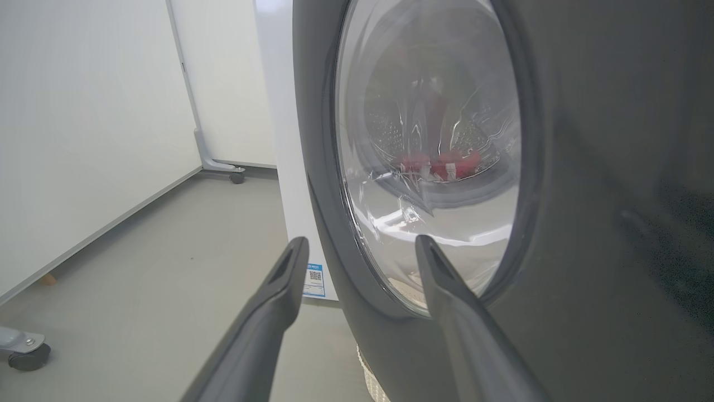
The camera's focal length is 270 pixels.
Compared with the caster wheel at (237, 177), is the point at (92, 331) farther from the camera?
no
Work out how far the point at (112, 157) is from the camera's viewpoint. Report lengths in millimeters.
Estimated at 802 millimeters.
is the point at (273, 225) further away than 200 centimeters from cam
no
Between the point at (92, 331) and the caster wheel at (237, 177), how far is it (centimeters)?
Straight line: 70.2 centimeters.
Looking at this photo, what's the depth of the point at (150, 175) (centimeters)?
Around 94.5 centimeters.
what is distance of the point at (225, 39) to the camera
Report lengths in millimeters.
901 millimeters from the camera.
